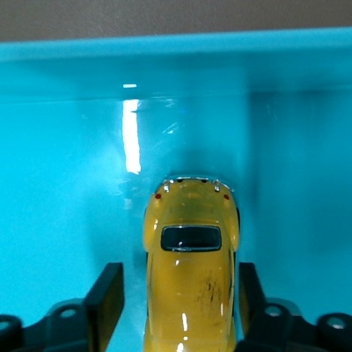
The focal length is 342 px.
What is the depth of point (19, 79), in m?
0.107
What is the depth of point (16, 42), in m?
0.163
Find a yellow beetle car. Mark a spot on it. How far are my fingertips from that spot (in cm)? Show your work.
Where the fingertips would meet: pixel (180, 279), depth ≈ 16.4 cm
Yellow beetle car: pixel (190, 274), depth ≈ 13.8 cm
Ahead = object depth - fingertip depth = 13.8 - 16.4 = -2.6 cm
Right of the fingertips ≈ 0.6 cm
Down from the fingertips ≈ -1.2 cm
Straight-line distance = √(ahead² + right² + down²) = √((-2.6)² + 0.6² + (-1.2)²) = 2.9 cm
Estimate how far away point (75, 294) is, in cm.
18.6
